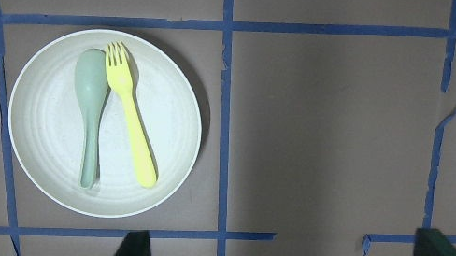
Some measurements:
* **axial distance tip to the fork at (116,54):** 30.5 centimetres
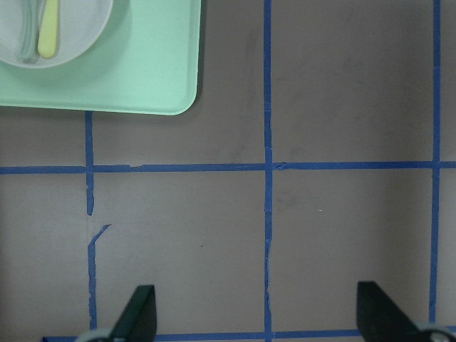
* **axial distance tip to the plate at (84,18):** 30.6 centimetres
